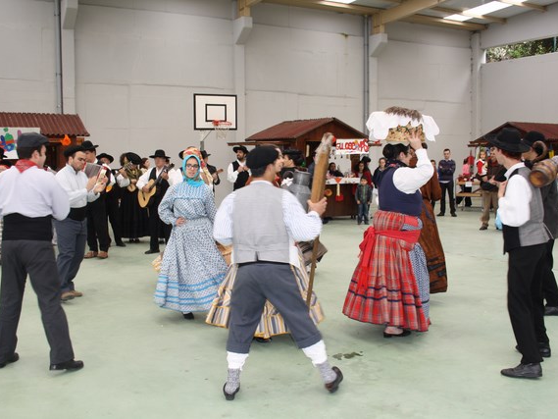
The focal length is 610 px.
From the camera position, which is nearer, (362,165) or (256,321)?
(256,321)

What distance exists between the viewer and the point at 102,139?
14016mm

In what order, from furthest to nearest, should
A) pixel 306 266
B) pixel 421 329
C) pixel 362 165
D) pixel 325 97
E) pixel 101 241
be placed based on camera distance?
pixel 325 97, pixel 362 165, pixel 101 241, pixel 306 266, pixel 421 329

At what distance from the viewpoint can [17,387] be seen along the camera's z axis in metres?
3.63

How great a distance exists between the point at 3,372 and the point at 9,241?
0.84 meters

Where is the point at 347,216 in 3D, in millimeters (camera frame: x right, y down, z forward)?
(1595, 160, 14204)

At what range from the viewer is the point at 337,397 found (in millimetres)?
3380

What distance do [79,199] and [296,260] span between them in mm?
2666

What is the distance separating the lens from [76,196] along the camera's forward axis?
5.03 m

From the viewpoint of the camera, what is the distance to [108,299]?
5.95 m

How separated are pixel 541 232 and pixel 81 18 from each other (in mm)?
12444

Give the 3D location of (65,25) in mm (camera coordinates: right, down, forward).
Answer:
(-4591, -3960, 13228)

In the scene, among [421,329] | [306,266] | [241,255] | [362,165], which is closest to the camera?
[241,255]

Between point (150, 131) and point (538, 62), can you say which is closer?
point (150, 131)

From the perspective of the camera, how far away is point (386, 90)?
17969 mm

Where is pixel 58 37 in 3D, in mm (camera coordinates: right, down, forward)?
(-4781, -3719, 13348)

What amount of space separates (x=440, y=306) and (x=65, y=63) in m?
10.8

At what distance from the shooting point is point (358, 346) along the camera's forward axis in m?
4.32

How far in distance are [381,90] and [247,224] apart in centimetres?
1542

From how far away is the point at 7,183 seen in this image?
379 cm

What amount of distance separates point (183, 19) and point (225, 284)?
11.9 metres

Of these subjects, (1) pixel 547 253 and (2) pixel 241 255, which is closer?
(2) pixel 241 255

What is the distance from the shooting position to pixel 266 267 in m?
3.21
